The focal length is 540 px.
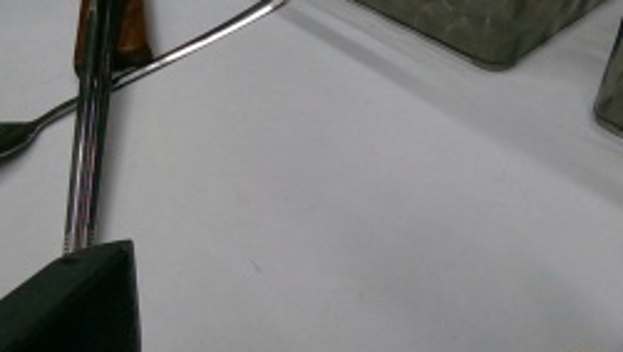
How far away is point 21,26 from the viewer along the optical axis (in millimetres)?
297

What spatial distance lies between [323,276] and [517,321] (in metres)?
0.06

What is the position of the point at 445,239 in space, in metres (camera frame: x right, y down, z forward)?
(0.042, 0.020, 0.166)

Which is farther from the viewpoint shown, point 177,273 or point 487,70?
point 487,70

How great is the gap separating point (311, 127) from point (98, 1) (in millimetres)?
136

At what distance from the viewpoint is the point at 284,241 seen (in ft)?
0.57

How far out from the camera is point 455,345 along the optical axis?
14.1cm

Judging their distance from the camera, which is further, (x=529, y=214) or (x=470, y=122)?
(x=470, y=122)

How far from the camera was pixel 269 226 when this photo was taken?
0.18 metres

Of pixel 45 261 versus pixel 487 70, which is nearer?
pixel 45 261

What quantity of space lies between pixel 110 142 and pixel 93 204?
36mm

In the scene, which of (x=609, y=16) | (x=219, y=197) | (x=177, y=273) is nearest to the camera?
(x=177, y=273)

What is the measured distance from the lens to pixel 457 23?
223 mm

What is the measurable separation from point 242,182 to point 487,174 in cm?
8.6

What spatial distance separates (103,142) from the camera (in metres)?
0.21

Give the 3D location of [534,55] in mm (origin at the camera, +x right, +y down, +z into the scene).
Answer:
(94, -50, 227)

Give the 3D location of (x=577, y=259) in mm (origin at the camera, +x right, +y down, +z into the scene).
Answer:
(79, 25, 155)

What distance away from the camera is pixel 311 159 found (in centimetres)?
19.8

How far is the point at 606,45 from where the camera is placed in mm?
227

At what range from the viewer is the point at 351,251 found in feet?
0.55

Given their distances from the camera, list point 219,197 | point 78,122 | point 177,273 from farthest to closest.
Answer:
1. point 78,122
2. point 219,197
3. point 177,273

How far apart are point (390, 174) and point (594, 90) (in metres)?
0.09

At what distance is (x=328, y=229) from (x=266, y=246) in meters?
0.02
